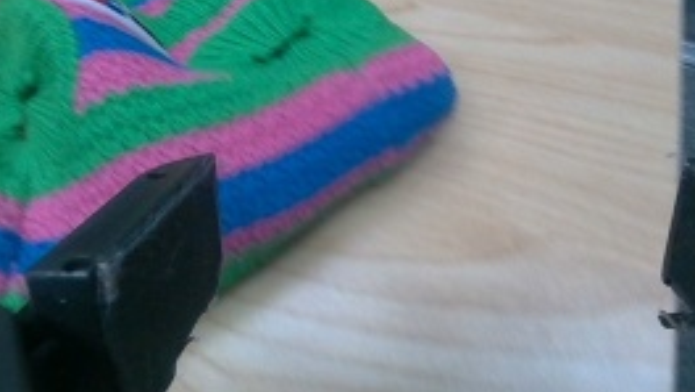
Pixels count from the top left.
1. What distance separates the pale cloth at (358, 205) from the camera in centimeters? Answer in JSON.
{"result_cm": null}
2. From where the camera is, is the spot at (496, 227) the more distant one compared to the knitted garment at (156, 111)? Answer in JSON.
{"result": true}
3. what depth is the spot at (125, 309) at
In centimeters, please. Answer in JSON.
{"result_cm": 7.0}
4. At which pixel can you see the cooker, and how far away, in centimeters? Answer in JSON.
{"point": null, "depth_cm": null}
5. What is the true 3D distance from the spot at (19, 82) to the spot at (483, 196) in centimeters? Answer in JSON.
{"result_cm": 14.2}
